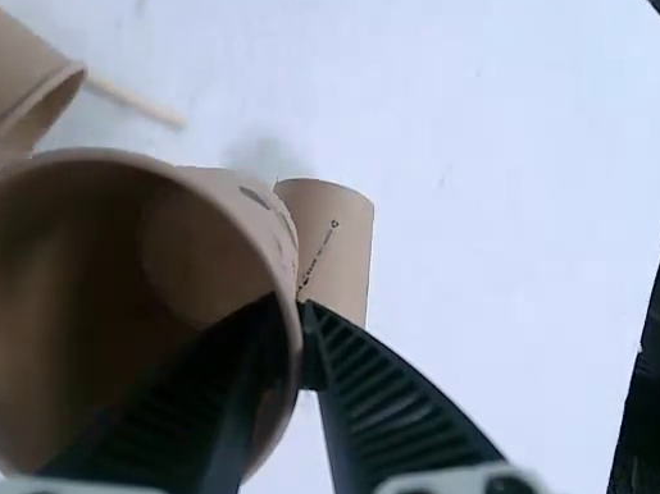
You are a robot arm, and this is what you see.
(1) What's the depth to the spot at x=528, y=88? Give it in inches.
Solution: 15.9
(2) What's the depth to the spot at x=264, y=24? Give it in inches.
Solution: 12.0
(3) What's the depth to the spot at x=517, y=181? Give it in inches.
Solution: 15.7
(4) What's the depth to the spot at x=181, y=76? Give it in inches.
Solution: 11.2
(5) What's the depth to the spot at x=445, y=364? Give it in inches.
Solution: 14.4
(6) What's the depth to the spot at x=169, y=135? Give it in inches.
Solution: 11.1
